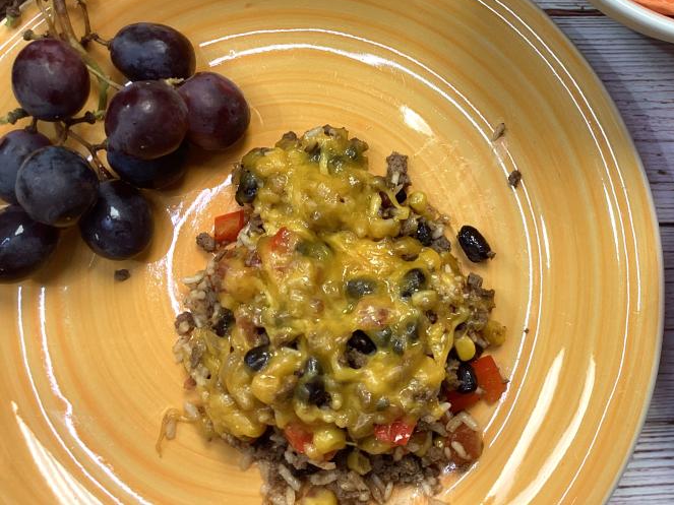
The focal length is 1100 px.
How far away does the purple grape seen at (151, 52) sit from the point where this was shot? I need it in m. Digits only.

0.354

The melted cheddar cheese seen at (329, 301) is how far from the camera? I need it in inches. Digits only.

13.3

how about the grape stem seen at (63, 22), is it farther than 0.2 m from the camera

Yes.

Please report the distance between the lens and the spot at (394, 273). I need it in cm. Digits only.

34.3

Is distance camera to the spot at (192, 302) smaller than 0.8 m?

Yes.

